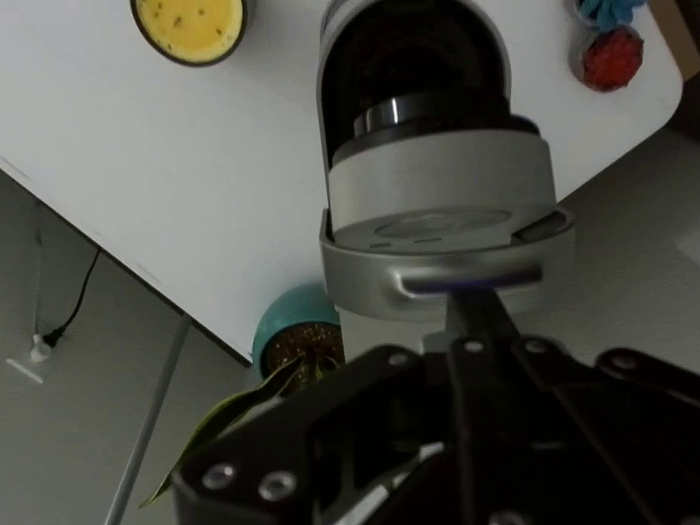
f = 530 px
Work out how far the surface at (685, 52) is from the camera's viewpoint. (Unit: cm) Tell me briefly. I'd estimate 58.0 cm.
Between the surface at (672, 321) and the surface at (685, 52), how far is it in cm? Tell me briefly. Straight line: 32.9 cm.
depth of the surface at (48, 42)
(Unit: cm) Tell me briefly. 54.2 cm, roughly.
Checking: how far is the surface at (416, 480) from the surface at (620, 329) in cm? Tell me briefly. It comes to 73.0 cm.
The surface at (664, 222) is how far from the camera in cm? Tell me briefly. I'd estimate 78.1 cm.
